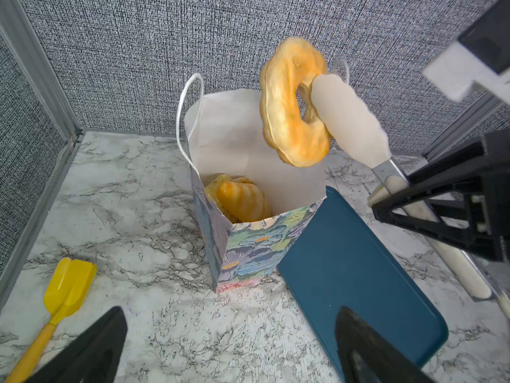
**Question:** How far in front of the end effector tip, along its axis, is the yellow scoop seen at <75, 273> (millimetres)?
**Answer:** 230 millimetres along the approach axis.

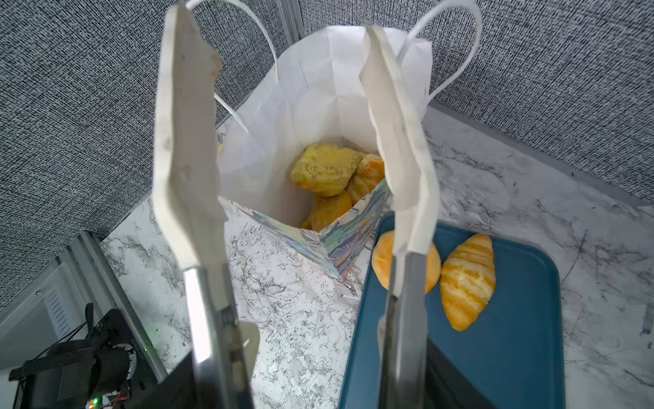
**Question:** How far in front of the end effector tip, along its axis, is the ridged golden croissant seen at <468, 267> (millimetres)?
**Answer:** 188 millimetres along the approach axis.

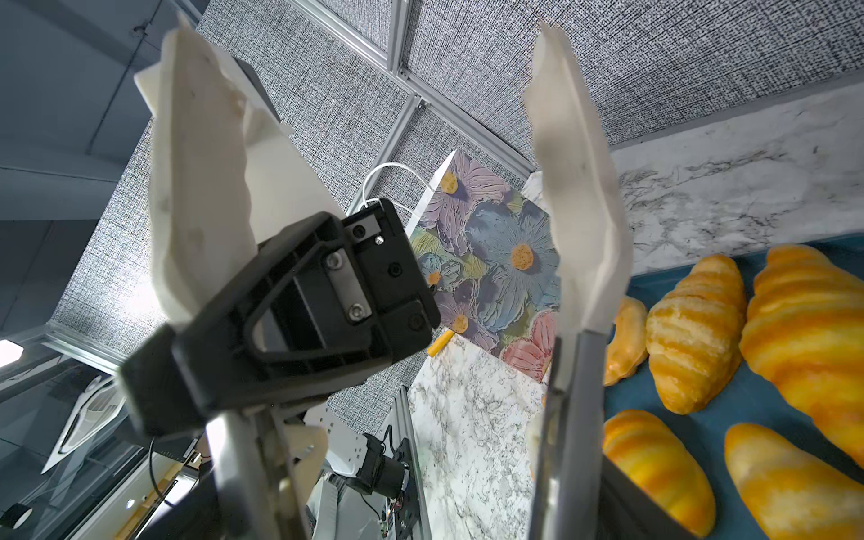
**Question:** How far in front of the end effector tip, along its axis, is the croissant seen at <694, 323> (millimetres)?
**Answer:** 139 millimetres along the approach axis.

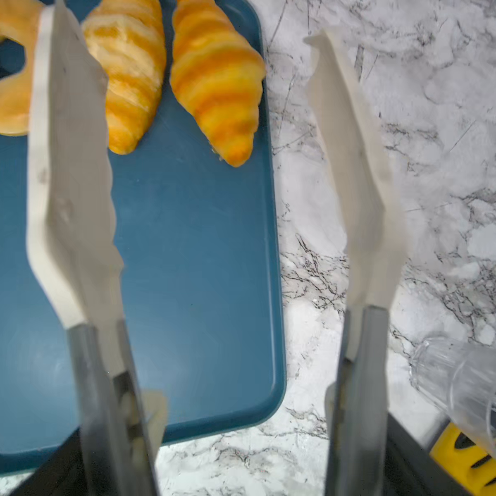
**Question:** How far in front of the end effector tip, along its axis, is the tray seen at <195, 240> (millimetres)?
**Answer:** 164 millimetres along the approach axis.

